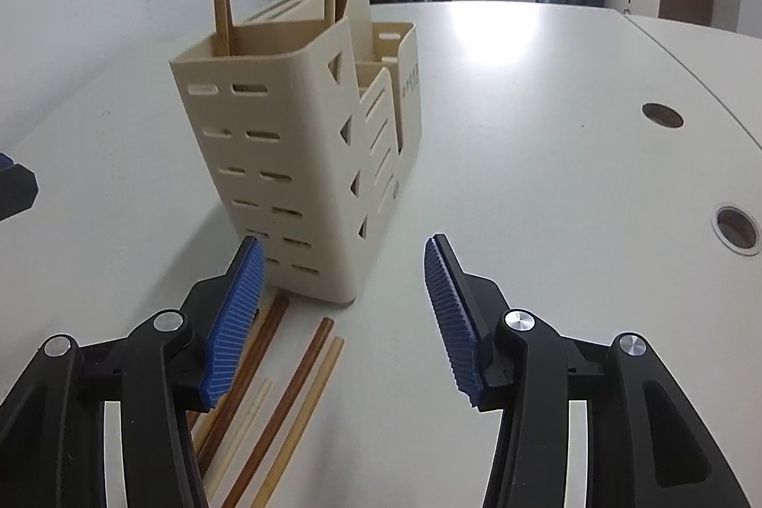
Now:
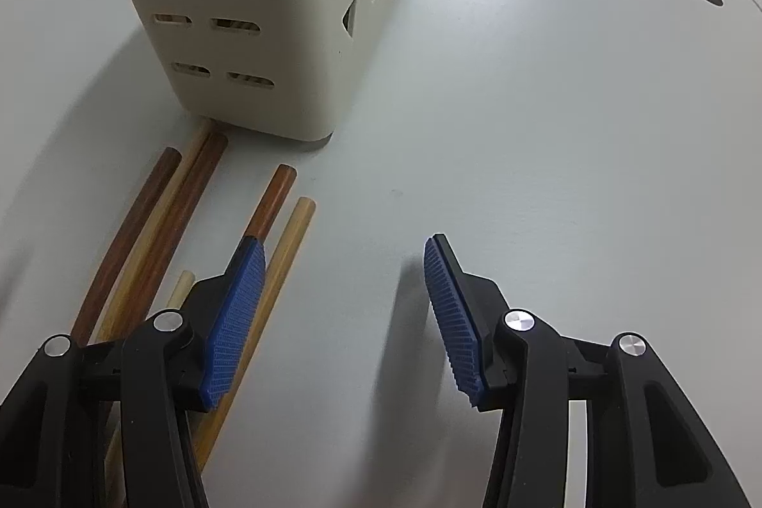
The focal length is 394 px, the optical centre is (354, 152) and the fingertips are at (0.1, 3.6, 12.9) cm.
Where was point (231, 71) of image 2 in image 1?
[293, 263]
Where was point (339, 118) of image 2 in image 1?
[359, 288]
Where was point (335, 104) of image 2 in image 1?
[356, 280]
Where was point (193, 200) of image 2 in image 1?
[267, 342]
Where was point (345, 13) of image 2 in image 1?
[360, 228]
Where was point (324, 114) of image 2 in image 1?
[350, 286]
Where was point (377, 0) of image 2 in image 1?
[382, 207]
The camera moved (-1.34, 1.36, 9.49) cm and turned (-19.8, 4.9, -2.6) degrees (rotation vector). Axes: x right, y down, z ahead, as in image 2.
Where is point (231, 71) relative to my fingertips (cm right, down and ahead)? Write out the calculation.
Same point in image 1: (293, 263)
Lens distortion: too large to triangulate
Estimated depth ~ 13.5 cm
Right of the camera ~ -4.4 cm
Down from the camera ~ -2.9 cm
From the fingertips = (right, down, depth) - fingertips = (-4.4, -2.9, 13.5) - (0.1, 3.6, 12.9) = (-4.5, -6.5, 0.6) cm
Would the fingertips close on that exact spot? no
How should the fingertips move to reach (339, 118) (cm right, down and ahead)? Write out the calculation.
Same point in image 1: (359, 288)
Lens distortion: too large to triangulate
Estimated depth ~ 16.2 cm
Right of the camera = (x - centre x) * depth / focal length = (339 - 354) * 16.2 / 394 = -0.6 cm
Down from the camera = (y - centre y) * depth / focal length = (118 - 152) * 16.2 / 394 = -1.4 cm
From the fingertips = (right, down, depth) - fingertips = (-0.6, -1.4, 16.2) - (0.1, 3.6, 12.9) = (-0.7, -5.0, 3.3) cm
Would the fingertips close on that exact spot? no
